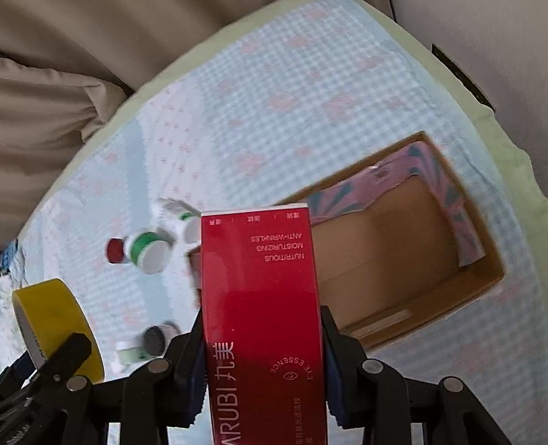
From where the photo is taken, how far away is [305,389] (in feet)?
0.280

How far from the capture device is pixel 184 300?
0.460m

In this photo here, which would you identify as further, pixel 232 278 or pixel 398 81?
pixel 398 81

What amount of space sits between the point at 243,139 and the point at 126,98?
0.564m

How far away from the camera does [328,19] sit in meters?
0.471

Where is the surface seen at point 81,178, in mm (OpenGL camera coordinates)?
(-608, 151, -722)

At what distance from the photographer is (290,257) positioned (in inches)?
3.99

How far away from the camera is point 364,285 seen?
1.138 ft

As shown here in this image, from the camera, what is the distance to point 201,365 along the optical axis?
3.33 inches

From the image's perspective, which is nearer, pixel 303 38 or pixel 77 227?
pixel 303 38

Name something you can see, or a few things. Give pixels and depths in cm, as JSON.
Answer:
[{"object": "dark-lidded jar", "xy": [158, 337], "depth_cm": 41.7}, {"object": "open cardboard box", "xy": [408, 259], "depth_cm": 33.0}, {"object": "red cap", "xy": [116, 250], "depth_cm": 52.1}, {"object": "checked tablecloth", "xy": [285, 90], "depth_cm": 47.3}, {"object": "red box", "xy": [265, 343], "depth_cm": 9.1}, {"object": "green-banded bottle", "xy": [148, 247], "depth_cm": 45.6}]

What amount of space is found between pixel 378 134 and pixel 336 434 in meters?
0.443

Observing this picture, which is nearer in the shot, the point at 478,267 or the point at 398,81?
the point at 478,267

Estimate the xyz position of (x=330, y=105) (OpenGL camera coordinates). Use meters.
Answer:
(0.095, 0.196, -0.429)

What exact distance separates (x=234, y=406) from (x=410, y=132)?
0.409m

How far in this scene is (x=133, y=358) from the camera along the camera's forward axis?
0.418 metres

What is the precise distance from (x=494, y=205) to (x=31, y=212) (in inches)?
65.89

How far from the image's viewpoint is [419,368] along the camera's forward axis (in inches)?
11.33
